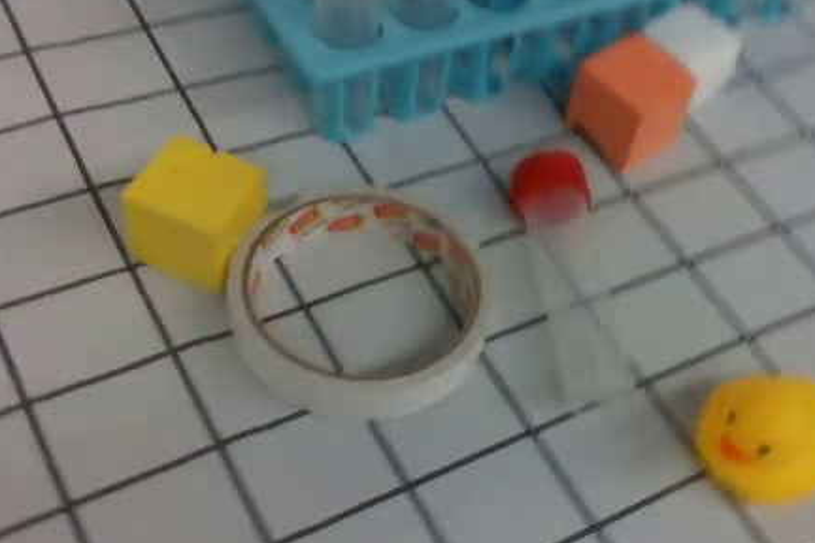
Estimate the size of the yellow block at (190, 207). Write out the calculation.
Real size ≈ 4.6 cm
Opposite edges: (162, 270), (215, 154)
Size in pixels = √((215 - 162)² + (270 - 154)²) = 128 px
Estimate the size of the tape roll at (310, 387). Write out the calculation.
Real size ≈ 8.8 cm
Opposite edges: (229, 305), (485, 305)
Size in pixels = 485 - 229 = 256 px
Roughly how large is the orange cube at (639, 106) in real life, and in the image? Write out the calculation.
Real size ≈ 4.9 cm
Opposite edges: (589, 59), (674, 140)
Size in pixels = √((674 - 589)² + (140 - 59)²) = 117 px
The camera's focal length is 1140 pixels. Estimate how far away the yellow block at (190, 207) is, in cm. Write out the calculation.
Depth = focal length · real size / size in pixels = 1140 · 4.6 / 128 = 41.0 cm
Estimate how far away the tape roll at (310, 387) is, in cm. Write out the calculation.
Depth = focal length · real size / size in pixels = 1140 · 8.8 / 256 = 39.2 cm
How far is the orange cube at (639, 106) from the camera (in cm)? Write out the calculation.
Depth = focal length · real size / size in pixels = 1140 · 4.9 / 117 = 47.7 cm
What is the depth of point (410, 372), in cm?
39.4
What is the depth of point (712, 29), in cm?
49.6
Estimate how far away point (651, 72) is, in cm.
46.4
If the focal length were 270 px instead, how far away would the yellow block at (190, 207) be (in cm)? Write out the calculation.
Depth = focal length · real size / size in pixels = 270 · 4.6 / 128 = 9.7 cm
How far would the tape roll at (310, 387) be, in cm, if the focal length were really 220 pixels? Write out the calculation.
Depth = focal length · real size / size in pixels = 220 · 8.8 / 256 = 7.6 cm
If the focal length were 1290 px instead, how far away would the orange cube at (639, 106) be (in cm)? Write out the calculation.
Depth = focal length · real size / size in pixels = 1290 · 4.9 / 117 = 54.0 cm
